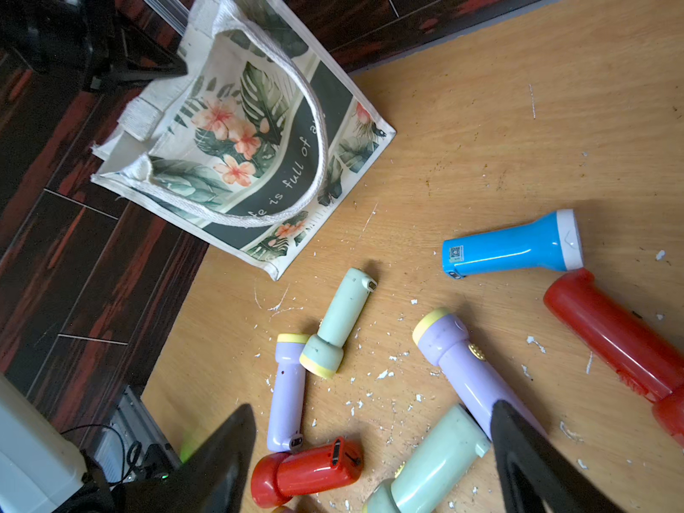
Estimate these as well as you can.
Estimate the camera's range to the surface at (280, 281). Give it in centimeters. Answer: Around 47.6 cm.
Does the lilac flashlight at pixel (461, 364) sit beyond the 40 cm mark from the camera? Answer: no
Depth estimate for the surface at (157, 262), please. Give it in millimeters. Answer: It's about 693 mm away.
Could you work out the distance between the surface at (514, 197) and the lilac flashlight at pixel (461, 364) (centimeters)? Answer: Just about 17.2 cm.
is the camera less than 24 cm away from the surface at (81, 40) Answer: no
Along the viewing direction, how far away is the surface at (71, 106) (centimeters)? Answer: Looks like 56.0 cm.
